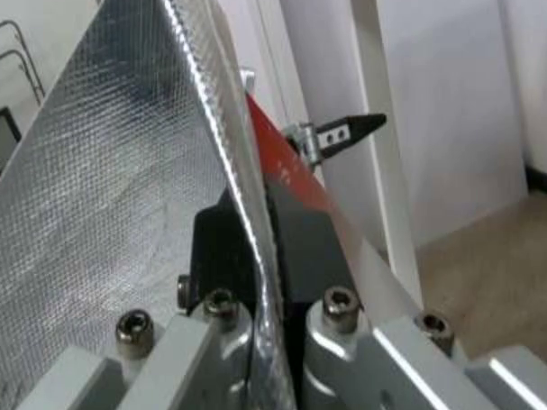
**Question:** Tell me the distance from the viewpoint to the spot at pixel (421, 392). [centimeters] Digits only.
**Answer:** 7.4

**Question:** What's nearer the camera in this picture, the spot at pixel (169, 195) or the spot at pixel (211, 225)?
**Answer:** spot at pixel (211, 225)

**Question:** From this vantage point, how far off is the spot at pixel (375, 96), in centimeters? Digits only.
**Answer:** 87.3

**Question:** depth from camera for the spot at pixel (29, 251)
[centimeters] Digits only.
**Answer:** 15.4

